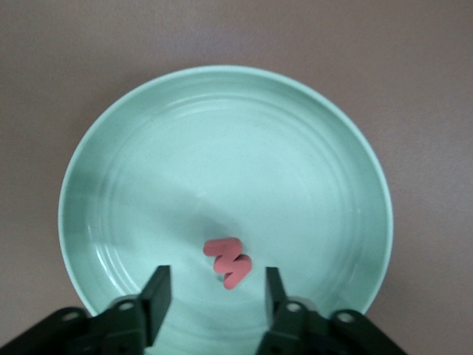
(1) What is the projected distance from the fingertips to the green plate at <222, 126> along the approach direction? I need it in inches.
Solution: 0.8 in more.
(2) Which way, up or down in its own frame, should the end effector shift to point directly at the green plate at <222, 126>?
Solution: Move up.
